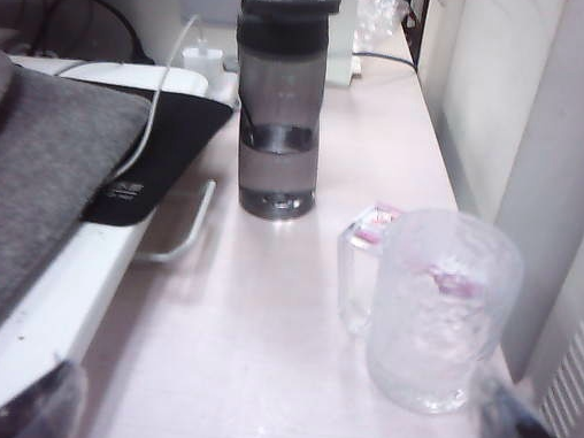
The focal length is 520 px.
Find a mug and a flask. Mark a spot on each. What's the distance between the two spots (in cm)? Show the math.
Mug: pixel (439, 308), depth ≈ 27.6 cm
Flask: pixel (281, 95), depth ≈ 40.9 cm
Difference across the image ≈ 16.5 cm
Depth difference = 40.9 − 27.6 = 13.3 cm
Distance = √(difference across the image² + depth difference²) = √(16.5² + 13.3²) = 21.2 cm
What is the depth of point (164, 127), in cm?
46.7
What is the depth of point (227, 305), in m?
0.370
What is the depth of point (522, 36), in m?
0.438
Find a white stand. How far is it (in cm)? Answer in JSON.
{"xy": [37, 332], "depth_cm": 26.7}
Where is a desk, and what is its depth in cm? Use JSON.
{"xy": [283, 304], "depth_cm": 37.5}
